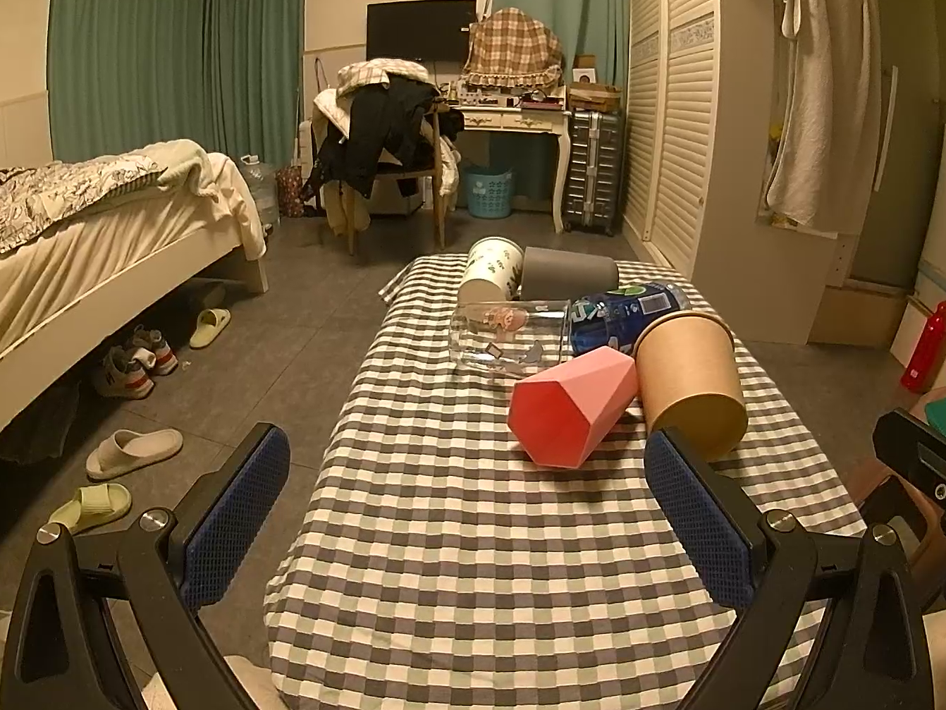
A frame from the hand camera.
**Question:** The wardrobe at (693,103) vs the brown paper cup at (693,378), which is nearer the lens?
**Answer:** The brown paper cup.

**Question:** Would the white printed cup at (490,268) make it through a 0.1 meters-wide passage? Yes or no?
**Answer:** Yes.

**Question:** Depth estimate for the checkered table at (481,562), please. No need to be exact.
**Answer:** Roughly 21 centimeters.

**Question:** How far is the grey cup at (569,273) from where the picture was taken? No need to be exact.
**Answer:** Roughly 44 centimeters.

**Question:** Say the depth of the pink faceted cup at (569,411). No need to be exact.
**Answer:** Roughly 26 centimeters.

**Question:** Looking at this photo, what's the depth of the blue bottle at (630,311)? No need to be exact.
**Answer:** Roughly 36 centimeters.

